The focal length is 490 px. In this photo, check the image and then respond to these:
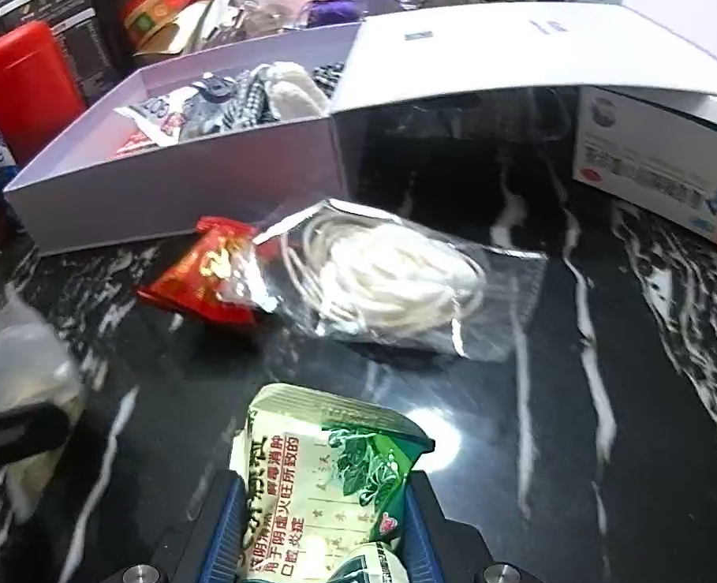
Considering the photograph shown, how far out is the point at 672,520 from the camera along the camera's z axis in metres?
0.117

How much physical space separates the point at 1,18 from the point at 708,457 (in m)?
0.586

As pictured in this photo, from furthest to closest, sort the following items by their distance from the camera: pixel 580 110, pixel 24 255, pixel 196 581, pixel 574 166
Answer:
pixel 24 255
pixel 574 166
pixel 580 110
pixel 196 581

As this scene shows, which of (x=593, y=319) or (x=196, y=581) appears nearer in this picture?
(x=196, y=581)

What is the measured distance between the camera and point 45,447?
0.453 ft

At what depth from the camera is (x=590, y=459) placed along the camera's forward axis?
0.456ft

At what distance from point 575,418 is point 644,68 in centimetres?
17.5

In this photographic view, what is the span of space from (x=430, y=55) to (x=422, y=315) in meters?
0.157

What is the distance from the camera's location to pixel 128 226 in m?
0.266

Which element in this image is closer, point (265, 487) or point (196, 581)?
point (196, 581)

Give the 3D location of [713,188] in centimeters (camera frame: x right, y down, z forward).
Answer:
(17.5, -5.7, 18.9)

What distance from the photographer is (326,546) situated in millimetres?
99

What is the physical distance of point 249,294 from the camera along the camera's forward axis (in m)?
0.189

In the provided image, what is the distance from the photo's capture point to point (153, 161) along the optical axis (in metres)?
0.233

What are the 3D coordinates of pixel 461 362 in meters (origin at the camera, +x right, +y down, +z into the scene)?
(0.038, 0.026, 0.175)

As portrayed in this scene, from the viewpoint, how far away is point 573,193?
0.807 feet

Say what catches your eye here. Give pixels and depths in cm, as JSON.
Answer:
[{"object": "green-and-white packet", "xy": [323, 511], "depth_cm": 10.6}]

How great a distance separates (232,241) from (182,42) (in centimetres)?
33.9
